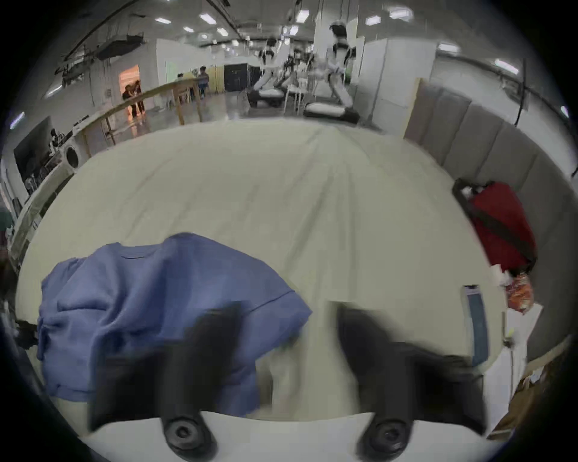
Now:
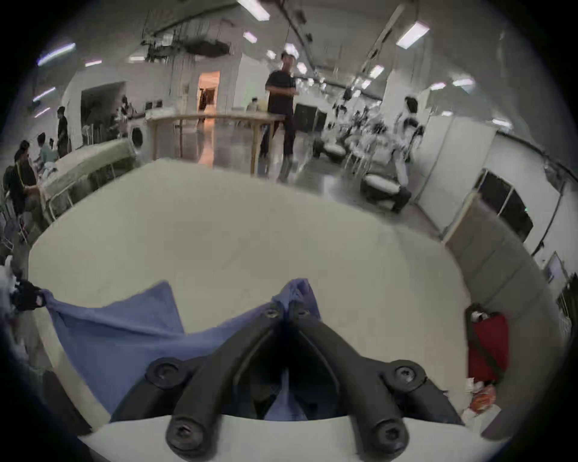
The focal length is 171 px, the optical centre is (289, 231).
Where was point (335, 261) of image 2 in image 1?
[253, 157]
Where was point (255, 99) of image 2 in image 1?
[180, 75]
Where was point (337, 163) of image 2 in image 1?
[277, 107]
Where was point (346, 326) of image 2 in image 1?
[271, 215]
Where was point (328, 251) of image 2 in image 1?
[245, 151]
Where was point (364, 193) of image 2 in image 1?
hidden
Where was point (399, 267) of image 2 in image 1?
[346, 151]
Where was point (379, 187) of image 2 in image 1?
[322, 111]
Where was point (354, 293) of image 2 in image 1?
[280, 179]
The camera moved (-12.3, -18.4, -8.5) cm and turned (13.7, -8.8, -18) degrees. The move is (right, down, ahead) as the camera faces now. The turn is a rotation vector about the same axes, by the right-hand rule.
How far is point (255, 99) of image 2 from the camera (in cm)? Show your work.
Match in image 1: (180, 75)
Lens distortion: too large to triangulate
Estimated depth ≈ 495.0 cm
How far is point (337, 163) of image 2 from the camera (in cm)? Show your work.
Match in image 1: (277, 107)
Lens distortion: too large to triangulate
Estimated depth ≈ 332.2 cm
